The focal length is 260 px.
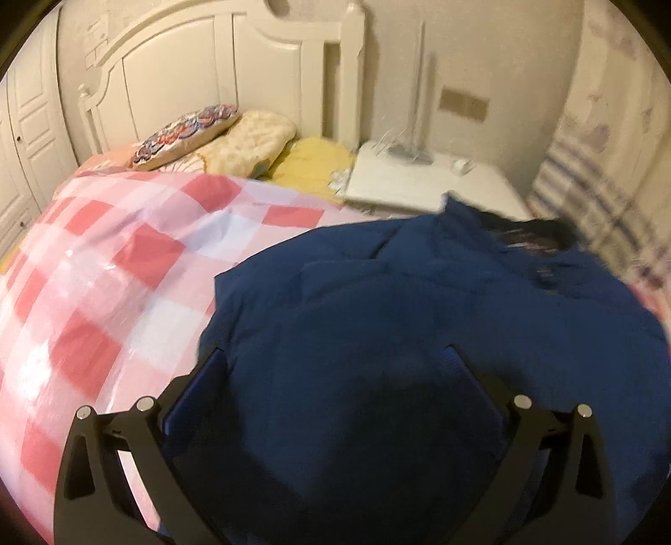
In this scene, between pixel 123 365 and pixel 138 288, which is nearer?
pixel 123 365

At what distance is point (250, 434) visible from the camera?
99mm

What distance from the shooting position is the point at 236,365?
118 millimetres

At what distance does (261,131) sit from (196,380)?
77.5 cm

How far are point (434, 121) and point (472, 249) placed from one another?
779 mm

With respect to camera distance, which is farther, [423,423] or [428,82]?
[428,82]

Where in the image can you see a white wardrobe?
(25, 138)

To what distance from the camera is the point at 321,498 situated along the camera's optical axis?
0.258 feet

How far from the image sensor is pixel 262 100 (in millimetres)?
747

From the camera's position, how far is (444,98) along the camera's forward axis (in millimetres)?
679

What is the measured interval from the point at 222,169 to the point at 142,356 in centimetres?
51.2

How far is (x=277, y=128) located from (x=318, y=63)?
26.4 centimetres

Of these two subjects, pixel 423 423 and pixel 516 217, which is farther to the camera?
pixel 516 217

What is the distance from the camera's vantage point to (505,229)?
23.6cm

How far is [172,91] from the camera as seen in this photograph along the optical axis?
709 millimetres

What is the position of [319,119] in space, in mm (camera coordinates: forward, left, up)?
(780, 54, 524)

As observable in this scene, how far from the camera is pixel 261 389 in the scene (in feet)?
0.365

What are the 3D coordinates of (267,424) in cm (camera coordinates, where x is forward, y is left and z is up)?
(10.1, 3.1, -6.9)
